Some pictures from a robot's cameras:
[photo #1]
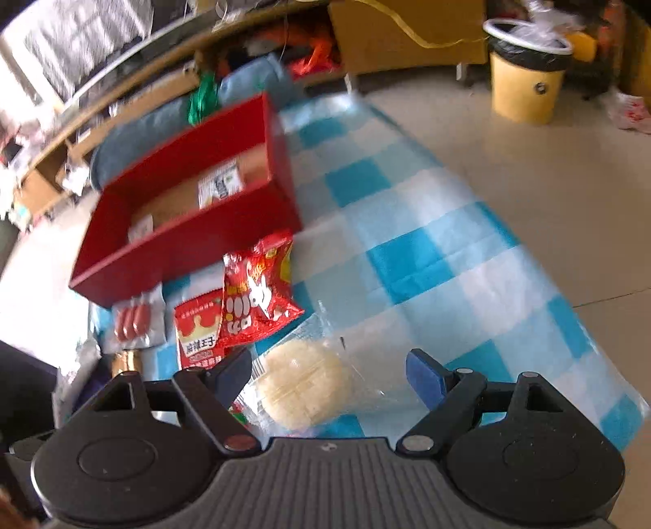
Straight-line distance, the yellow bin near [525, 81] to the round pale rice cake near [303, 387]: 87 cm.
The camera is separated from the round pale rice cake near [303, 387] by 18 cm.
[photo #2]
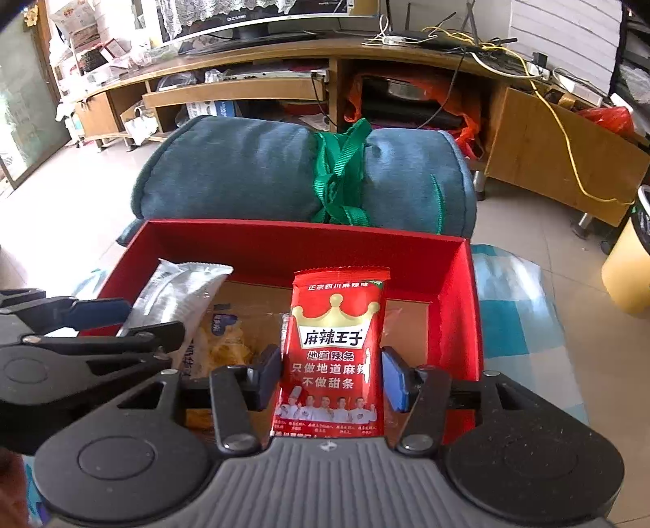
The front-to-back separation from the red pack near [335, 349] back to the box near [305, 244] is 9 cm.
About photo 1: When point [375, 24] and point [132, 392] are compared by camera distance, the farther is point [375, 24].
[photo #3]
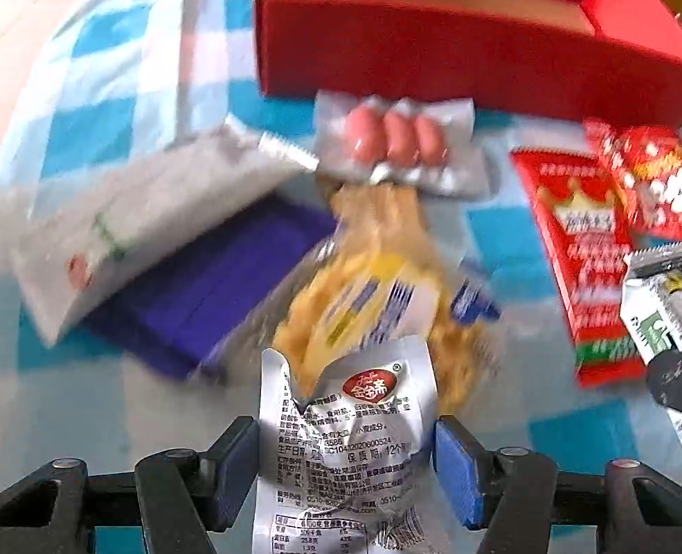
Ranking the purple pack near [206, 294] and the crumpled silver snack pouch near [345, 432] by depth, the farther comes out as the purple pack.
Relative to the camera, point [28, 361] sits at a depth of 21 cm.
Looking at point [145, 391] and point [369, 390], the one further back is point [145, 391].
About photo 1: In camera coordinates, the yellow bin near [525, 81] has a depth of 53 cm.
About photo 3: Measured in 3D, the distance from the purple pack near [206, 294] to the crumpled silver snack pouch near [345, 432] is 10 cm.
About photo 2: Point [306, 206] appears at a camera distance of 28 cm.
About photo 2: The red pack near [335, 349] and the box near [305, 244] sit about 11 cm from each other.
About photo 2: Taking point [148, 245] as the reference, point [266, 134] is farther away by 7 cm.
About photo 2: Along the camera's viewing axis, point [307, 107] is 84 cm out.
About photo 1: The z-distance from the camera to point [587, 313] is 43 cm.
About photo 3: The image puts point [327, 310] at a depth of 19 cm.
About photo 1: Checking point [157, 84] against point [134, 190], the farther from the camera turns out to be point [157, 84].
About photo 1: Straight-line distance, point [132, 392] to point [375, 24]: 89 cm.
